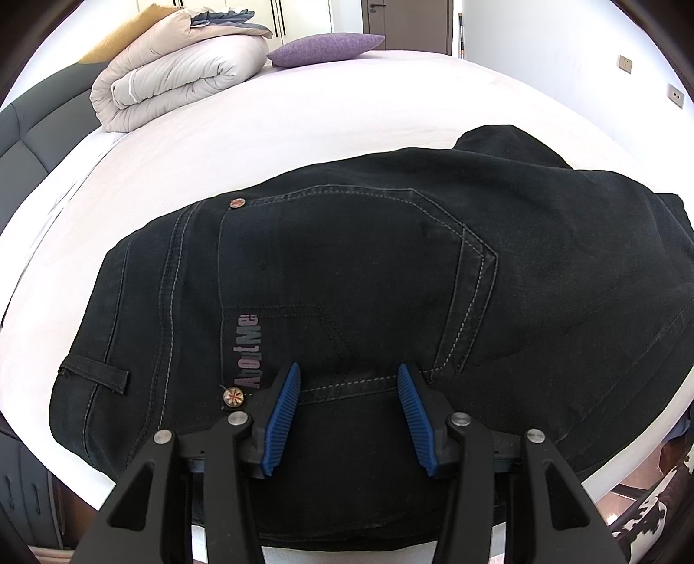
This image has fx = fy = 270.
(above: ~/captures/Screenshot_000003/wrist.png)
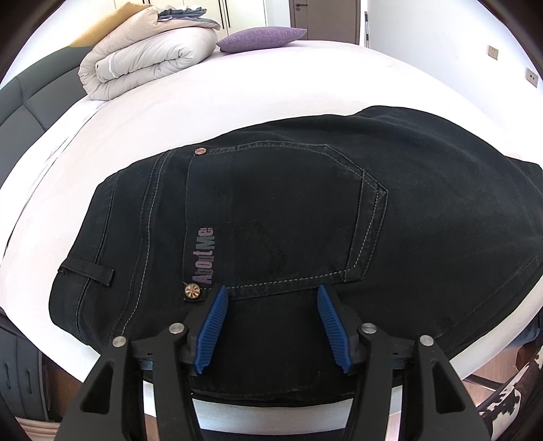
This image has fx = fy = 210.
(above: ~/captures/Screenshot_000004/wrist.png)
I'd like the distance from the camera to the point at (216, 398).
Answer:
0.086 m.
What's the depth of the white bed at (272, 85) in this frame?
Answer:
0.334 m.
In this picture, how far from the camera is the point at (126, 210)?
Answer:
0.135 m.
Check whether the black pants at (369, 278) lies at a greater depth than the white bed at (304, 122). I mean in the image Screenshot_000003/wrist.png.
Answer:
No.
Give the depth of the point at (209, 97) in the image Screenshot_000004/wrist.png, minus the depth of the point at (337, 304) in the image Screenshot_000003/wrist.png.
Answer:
0.204 m.
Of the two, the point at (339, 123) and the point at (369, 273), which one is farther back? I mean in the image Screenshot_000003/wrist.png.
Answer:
The point at (339, 123).
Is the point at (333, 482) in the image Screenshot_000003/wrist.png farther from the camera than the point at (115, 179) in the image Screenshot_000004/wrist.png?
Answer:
No.
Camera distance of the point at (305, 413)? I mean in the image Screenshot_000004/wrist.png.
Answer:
0.085 m.
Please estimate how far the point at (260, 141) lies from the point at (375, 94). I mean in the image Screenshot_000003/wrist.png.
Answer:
0.245 m.
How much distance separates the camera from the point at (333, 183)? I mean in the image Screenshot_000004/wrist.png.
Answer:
0.136 m.
